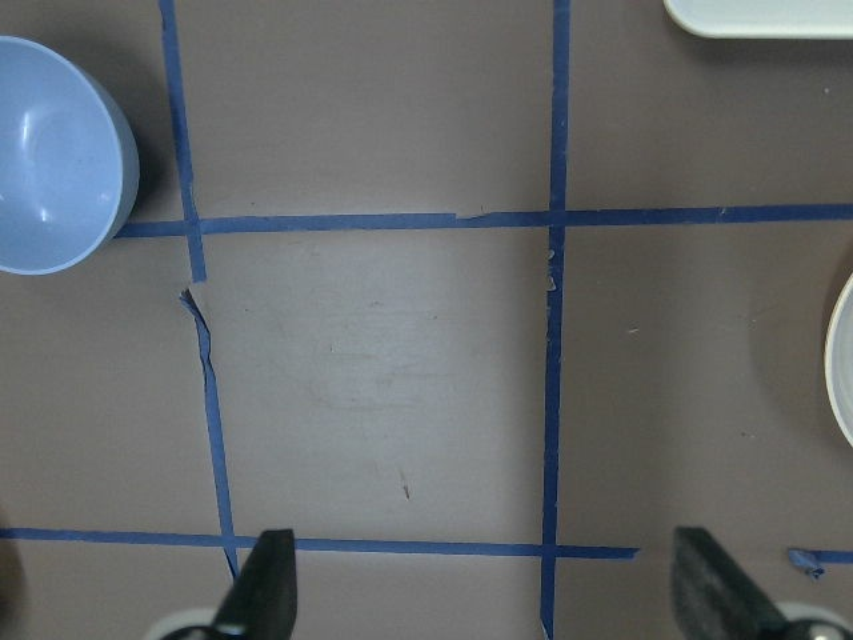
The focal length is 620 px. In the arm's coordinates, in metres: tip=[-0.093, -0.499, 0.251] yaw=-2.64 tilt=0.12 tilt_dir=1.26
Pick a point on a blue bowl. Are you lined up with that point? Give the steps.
Blue bowl: pixel (69, 160)
Spot straight below the gripper: (484, 333)
Error right in the picture ≈ -0.269 m
Error up in the picture ≈ 0.118 m
Picture right, in the arm's axes = (cos(yaw), sin(yaw)) = (cos(-2.64), sin(-2.64)) = (-0.877, -0.481)
Picture up, in the arm's axes = (-sin(yaw), cos(yaw)) = (0.481, -0.877)
Move = error right × picture right + error up × picture up = -0.269 × (-0.877, -0.481) + 0.118 × (0.481, -0.877) = (0.293, 0.026) m
New position = tip + move = (-0.093, -0.499) + (0.293, 0.026) = (0.200, -0.473) m
Distance to move = √(0.293² + 0.026²) = 0.294 m
Lined up (within 0.02 m)? 0.294 ≥ 0.02, so no
